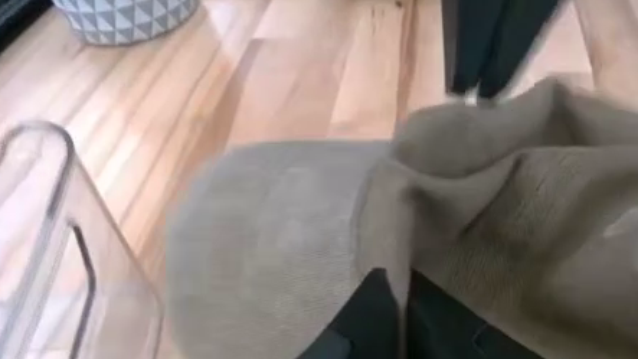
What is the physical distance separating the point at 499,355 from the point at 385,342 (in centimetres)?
1.6

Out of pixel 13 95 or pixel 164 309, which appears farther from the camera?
pixel 13 95

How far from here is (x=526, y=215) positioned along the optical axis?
0.12 m

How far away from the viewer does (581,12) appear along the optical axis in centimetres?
39.4

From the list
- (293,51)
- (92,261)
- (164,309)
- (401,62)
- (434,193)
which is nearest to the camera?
(434,193)

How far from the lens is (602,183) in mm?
111

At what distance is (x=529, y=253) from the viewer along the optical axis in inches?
4.85

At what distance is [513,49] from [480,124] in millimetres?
48

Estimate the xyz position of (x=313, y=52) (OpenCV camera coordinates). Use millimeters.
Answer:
(-4, -107, 406)

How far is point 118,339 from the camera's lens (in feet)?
0.80

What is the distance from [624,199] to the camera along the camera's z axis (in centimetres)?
10.8

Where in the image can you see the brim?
(257, 257)

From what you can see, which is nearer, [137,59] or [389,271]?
[389,271]

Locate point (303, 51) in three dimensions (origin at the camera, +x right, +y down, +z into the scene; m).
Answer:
(-0.013, -0.109, 0.410)

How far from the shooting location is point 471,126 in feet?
0.41

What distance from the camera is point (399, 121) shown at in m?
0.33

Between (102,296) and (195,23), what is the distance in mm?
298

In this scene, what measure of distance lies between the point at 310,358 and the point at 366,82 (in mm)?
320
